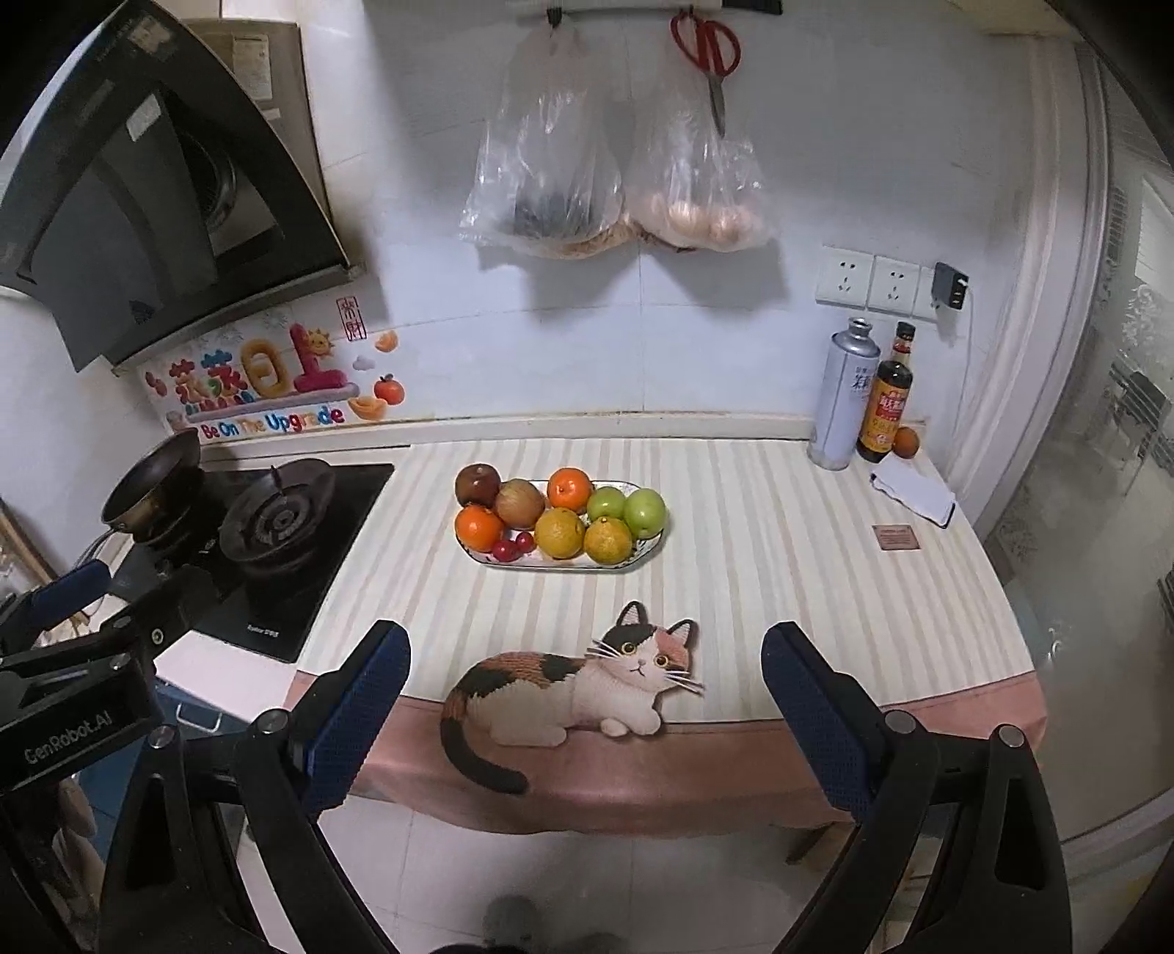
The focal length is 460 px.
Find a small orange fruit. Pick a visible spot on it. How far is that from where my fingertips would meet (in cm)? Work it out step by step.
Where the fingertips would meet: pixel (587, 624), depth ≈ 12.9 cm
Small orange fruit: pixel (569, 488), depth ≈ 60.7 cm
Forward = object depth − fingertip depth = 60.7 − 12.9 = 47.8 cm
Right of the fingertips ≈ -2.1 cm
Down from the fingertips ≈ -5.1 cm
Total distance = √(forward² + right² + down²) = √(47.8² + (-2.1)² + (-5.1)²) = 48.1 cm
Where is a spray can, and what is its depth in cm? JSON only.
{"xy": [853, 356], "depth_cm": 54.0}
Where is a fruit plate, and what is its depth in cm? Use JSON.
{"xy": [532, 561], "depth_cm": 57.9}
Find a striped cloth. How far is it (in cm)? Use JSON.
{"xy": [768, 538], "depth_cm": 58.6}
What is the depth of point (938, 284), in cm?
48.0
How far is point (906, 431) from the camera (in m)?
0.649
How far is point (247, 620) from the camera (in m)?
0.530
